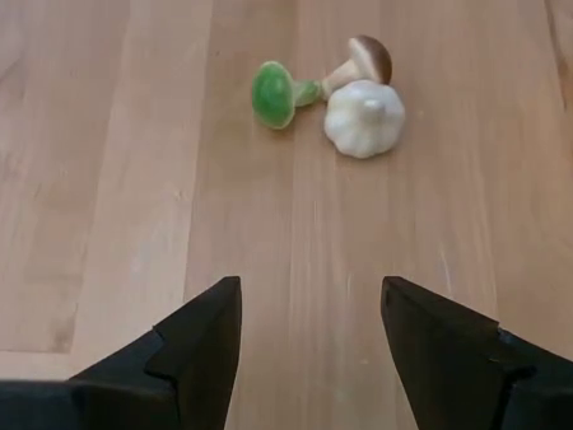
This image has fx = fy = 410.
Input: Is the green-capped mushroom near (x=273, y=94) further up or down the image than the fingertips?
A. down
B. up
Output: B. up
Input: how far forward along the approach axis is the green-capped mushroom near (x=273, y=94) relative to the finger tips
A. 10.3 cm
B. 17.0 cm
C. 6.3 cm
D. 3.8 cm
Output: A. 10.3 cm
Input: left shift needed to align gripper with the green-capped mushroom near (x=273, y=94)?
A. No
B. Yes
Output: B. Yes
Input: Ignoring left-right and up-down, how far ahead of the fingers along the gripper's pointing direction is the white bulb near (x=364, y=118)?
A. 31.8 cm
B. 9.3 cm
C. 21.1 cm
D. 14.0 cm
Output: B. 9.3 cm
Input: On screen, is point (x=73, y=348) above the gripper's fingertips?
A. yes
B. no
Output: B. no
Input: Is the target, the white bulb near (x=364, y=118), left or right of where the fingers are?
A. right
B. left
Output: A. right
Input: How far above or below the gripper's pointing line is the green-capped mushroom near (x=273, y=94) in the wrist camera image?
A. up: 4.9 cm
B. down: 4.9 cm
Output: A. up: 4.9 cm
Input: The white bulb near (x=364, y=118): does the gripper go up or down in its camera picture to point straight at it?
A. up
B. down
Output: A. up
